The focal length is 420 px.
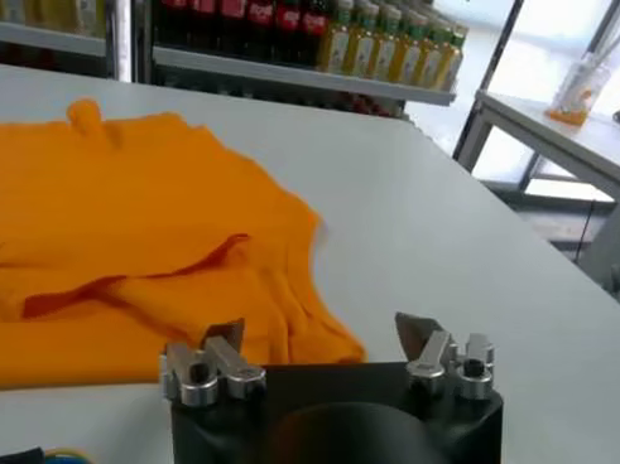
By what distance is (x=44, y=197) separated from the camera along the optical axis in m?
0.33

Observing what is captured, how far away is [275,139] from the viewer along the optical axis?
21.04 inches

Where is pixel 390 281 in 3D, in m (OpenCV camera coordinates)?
(0.066, 0.041, 0.343)

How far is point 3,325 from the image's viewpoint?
8.84 inches

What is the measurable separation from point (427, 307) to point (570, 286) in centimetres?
17.0

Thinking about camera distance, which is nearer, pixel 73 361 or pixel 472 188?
pixel 73 361

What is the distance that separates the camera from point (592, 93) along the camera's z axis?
1.01 meters

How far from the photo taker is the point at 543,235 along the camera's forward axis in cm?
224.5

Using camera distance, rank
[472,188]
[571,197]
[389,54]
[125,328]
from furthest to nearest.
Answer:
[571,197] > [389,54] > [472,188] > [125,328]

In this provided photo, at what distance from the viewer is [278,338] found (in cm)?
25.4

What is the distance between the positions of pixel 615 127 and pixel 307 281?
1194 millimetres

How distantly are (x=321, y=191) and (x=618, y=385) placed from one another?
0.30 m

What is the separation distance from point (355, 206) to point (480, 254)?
0.13m

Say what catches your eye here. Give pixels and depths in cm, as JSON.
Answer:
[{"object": "counter", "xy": [472, 252], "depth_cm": 40.9}, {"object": "orange T-shirt", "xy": [95, 214], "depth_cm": 32.9}]

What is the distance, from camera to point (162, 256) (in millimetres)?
292

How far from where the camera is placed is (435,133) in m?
1.96

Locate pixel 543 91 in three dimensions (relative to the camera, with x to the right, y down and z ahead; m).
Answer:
(1.190, -0.716, 2.117)

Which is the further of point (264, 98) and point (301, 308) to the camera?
point (264, 98)
